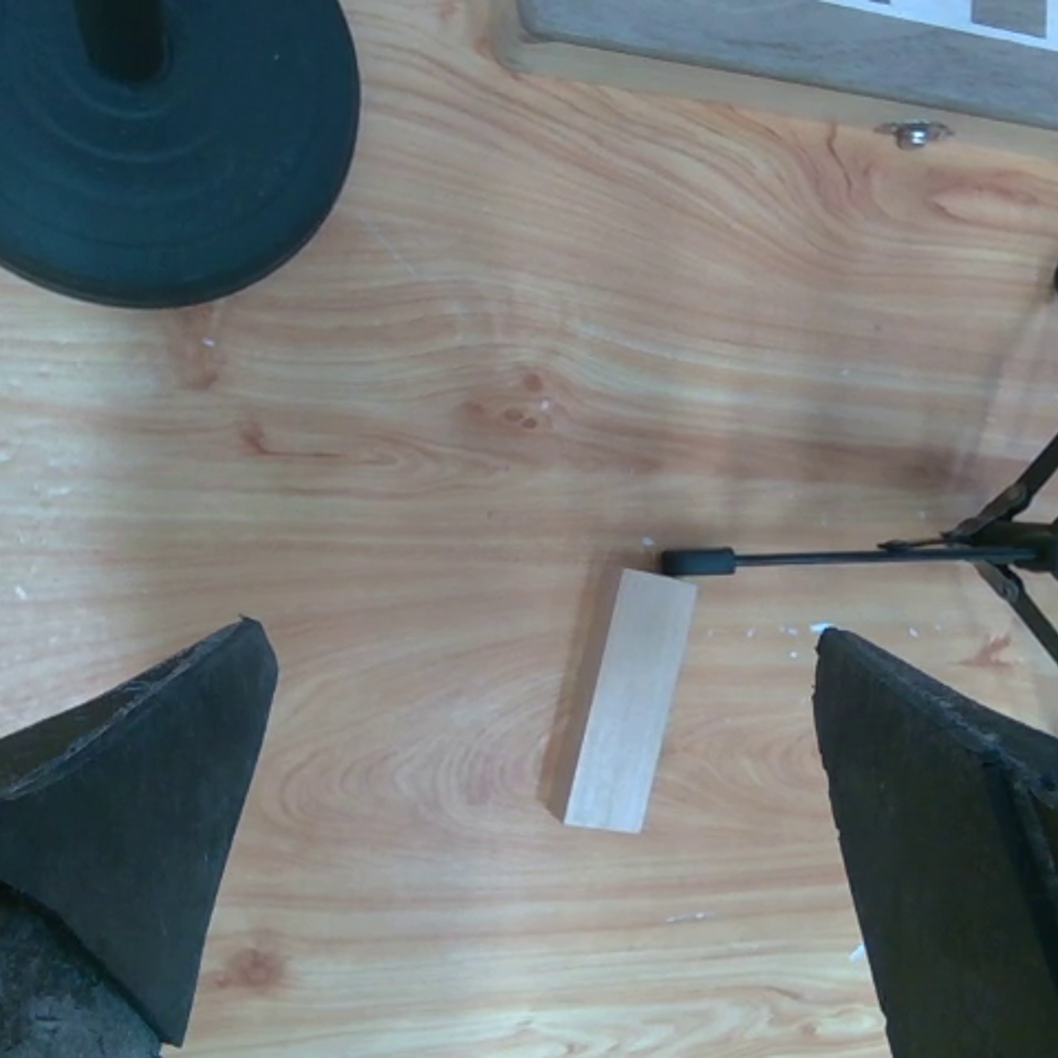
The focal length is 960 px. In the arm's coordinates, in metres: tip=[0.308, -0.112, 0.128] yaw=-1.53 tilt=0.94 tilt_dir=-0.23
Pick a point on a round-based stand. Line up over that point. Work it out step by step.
Round-based stand: at (117, 133)
Going straight down, the gripper lands at: (390, 600)
Gap right in the picture ≈ -0.069 m
Gap up in the picture ≈ 0.109 m
Picture right, in the arm's axes = (cos(yaw), sin(yaw)) = (cos(-1.53), sin(-1.53)) = (0.041, -0.999)
Picture up, in the arm's axes = (-sin(yaw), cos(yaw)) = (0.999, 0.041)
Move = gap right × picture right + gap up × picture up = -0.069 × (0.041, -0.999) + 0.109 × (0.999, 0.041) = (0.106, 0.073) m
Target = tip + move = (0.308, -0.112) + (0.106, 0.073) = (0.414, -0.039) m
Distance to move = √(0.106² + 0.073²) = 0.129 m
Lined up to begin with (within 0.02 m)? 0.129 ≥ 0.02, so no
